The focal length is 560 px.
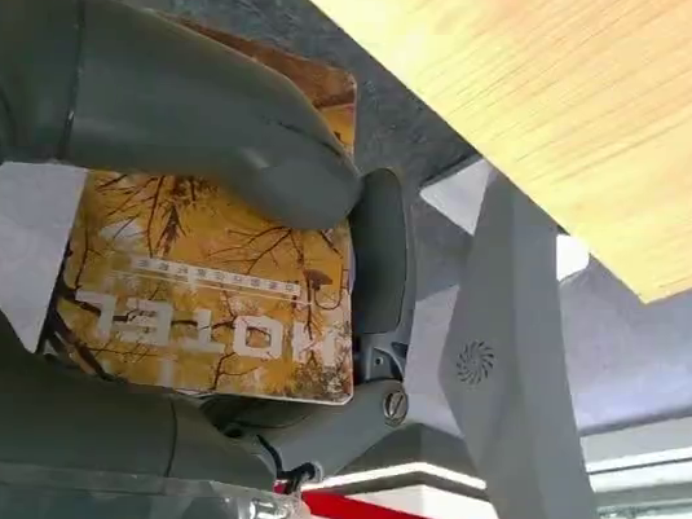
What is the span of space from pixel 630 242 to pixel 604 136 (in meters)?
0.105

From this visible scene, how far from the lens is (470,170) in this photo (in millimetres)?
1414

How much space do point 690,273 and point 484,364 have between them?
790 millimetres

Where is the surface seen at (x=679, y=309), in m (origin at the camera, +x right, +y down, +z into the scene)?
(1.185, 0.179, 1.949)

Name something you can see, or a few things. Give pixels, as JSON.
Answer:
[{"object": "yellow hotel card", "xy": [195, 297]}]

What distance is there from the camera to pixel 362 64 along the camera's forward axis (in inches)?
46.93

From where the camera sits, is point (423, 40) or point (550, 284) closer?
point (423, 40)

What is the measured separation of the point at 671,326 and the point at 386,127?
57.00 inches

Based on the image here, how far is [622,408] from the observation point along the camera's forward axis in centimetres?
276.4

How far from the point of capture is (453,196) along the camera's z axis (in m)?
1.503

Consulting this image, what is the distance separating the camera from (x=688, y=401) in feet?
8.736

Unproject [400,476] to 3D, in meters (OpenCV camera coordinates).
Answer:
(0.325, 1.297, 3.291)

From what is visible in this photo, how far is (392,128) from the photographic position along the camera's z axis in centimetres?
134.3

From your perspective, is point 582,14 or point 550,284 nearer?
point 582,14

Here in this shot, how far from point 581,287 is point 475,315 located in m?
0.805

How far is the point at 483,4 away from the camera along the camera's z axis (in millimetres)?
239

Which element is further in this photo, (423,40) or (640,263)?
(640,263)

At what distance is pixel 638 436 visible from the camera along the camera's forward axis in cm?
304.0
